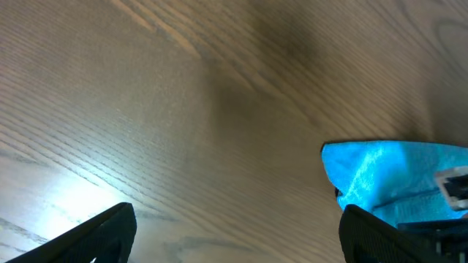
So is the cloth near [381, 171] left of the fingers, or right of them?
right

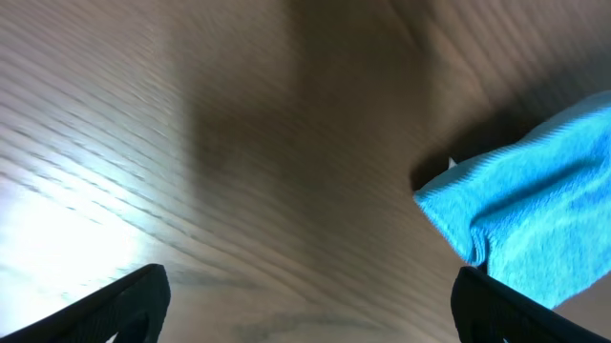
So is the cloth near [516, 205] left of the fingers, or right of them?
right

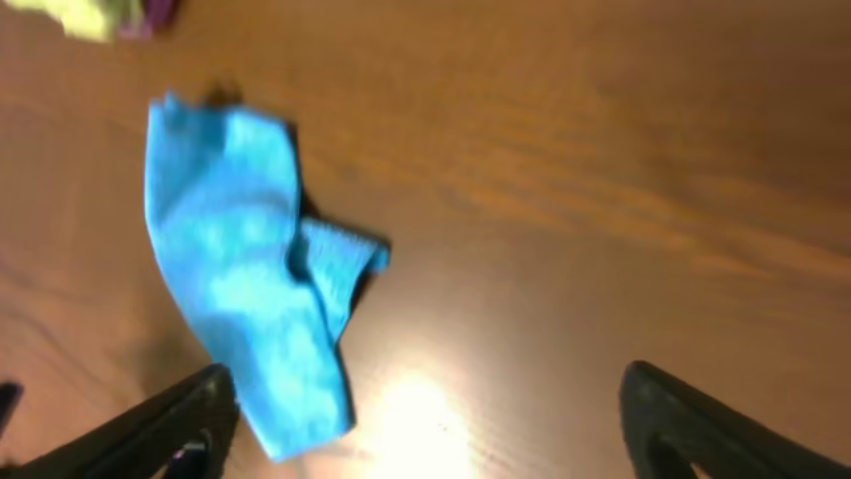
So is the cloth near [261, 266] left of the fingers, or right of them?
left

